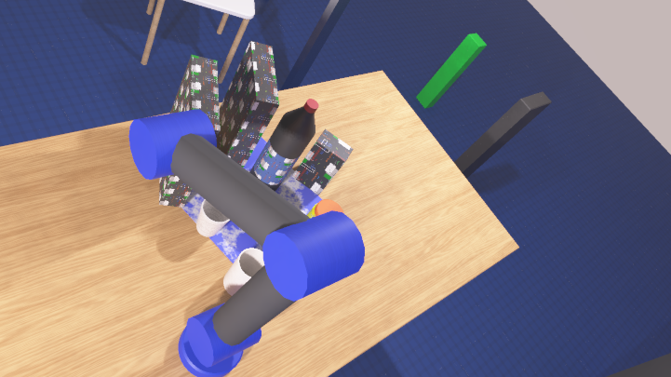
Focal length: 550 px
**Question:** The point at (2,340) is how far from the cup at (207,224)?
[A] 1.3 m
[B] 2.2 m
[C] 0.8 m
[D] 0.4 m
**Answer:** [D] 0.4 m

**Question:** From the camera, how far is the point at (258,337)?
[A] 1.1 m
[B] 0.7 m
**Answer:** [A] 1.1 m

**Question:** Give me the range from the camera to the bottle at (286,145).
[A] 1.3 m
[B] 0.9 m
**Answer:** [A] 1.3 m

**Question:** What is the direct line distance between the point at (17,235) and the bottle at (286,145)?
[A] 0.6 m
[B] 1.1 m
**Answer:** [A] 0.6 m

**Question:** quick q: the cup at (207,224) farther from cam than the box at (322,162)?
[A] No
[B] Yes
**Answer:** [A] No

